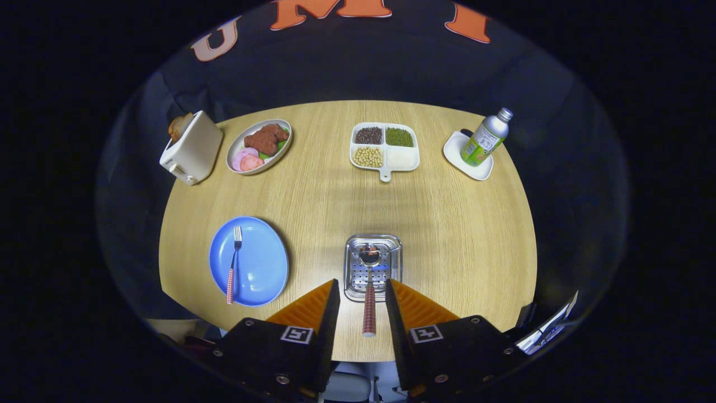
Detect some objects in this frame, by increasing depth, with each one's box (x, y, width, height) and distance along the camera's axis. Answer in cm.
- green and silver bottle: [461, 108, 52, 58], 24.9 cm
- blue plate: [209, 216, 79, 91], 29.4 cm
- white divided plate: [349, 122, 71, 60], 35.4 cm
- brown fried meat: [244, 124, 44, 32], 38.6 cm
- white divided plate: [443, 131, 51, 50], 39.2 cm

